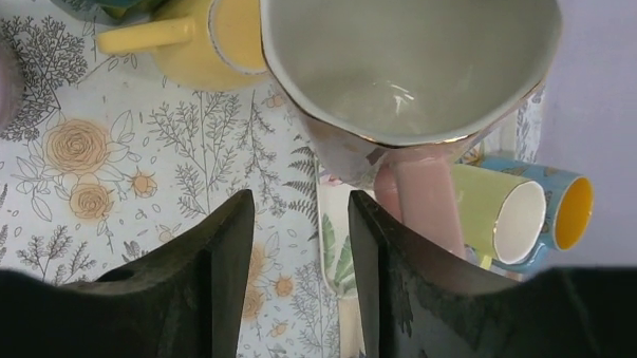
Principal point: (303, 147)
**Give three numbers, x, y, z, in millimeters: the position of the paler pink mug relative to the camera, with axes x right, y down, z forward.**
(39, -34, 172)

